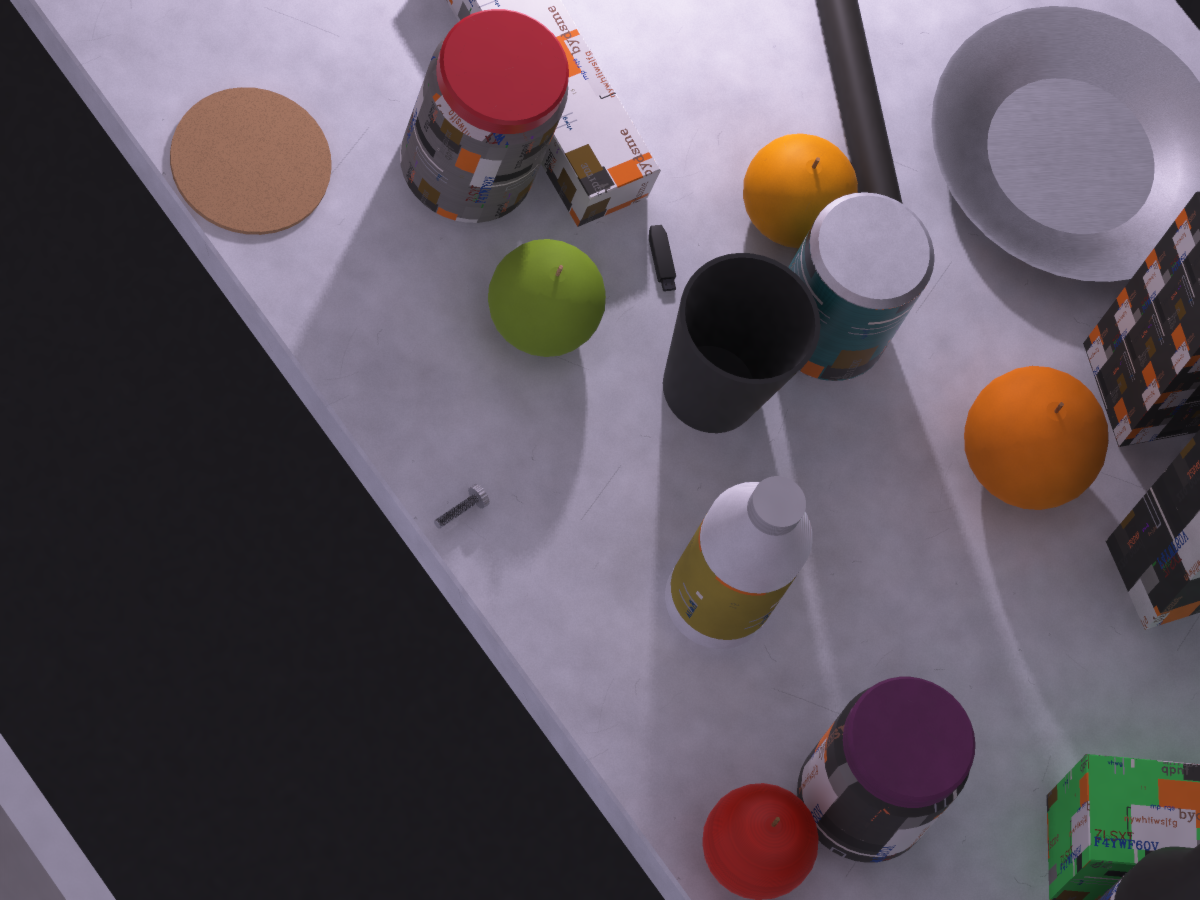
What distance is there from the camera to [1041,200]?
255.4 centimetres

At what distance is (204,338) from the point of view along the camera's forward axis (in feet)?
10.59

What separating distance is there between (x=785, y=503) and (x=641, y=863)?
235 mm

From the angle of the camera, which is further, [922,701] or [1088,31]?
[1088,31]

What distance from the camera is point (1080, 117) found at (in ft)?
8.47

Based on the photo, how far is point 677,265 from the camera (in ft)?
8.16

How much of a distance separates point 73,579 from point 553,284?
842 mm

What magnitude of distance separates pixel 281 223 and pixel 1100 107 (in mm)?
524

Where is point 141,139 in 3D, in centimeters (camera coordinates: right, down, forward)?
(-26.9, -18.2, 244.7)

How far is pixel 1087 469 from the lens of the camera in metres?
2.42

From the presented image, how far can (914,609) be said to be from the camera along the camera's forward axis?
2.43 meters

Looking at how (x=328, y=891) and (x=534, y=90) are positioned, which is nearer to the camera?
(x=534, y=90)

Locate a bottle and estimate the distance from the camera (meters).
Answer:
(740, 562), 2.296 meters

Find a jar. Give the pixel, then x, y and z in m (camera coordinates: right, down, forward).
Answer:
[485,115], at (-0.065, -0.189, 2.356)

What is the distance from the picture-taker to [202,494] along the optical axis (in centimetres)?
317.6

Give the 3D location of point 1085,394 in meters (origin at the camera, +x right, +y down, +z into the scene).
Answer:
(0.282, -0.032, 2.429)

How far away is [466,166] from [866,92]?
0.28 metres

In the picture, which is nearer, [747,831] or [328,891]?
[747,831]

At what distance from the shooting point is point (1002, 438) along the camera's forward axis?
2.41 m
